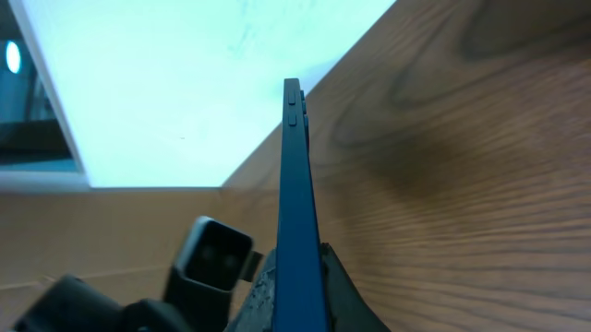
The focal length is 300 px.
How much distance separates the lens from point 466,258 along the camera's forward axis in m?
0.256

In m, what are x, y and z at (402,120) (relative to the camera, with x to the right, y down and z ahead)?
(0.118, -0.048, 0.323)

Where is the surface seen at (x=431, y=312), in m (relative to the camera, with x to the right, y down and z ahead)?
(0.132, 0.141, 0.283)

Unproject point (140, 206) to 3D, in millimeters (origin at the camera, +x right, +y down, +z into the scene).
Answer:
(-421, 115, 826)

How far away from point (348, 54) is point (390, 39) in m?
0.075

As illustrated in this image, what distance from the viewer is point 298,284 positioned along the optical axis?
0.067m

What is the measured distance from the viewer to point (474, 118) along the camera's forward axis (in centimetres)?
25.5

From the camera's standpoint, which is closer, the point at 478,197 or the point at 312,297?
the point at 312,297

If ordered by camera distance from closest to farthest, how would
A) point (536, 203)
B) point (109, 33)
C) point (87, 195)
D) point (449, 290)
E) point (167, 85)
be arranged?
point (536, 203) → point (449, 290) → point (109, 33) → point (167, 85) → point (87, 195)

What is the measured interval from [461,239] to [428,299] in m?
0.071

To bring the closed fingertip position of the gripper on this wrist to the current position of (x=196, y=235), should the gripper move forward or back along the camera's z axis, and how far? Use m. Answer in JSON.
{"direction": "forward", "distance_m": 0.109}

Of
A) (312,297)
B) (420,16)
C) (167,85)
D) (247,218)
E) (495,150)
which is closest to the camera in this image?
(312,297)

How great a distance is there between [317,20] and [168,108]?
11.22 inches

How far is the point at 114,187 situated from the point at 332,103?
680 mm

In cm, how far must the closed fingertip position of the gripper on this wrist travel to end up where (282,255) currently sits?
2.5

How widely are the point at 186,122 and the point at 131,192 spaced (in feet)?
1.342

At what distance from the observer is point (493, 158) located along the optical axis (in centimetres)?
24.1

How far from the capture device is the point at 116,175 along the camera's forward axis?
0.740m

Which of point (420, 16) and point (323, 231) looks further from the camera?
point (323, 231)

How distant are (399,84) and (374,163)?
0.094m

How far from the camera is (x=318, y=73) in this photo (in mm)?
452

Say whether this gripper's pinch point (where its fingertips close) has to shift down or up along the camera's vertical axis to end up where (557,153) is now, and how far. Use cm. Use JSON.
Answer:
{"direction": "up", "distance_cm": 4.2}

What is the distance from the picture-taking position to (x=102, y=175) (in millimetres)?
731

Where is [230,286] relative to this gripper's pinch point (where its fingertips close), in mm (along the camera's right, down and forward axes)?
(-43, 49, 112)

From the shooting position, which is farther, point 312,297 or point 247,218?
point 247,218

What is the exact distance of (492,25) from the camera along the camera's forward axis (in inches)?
9.63

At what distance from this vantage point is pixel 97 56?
374 mm
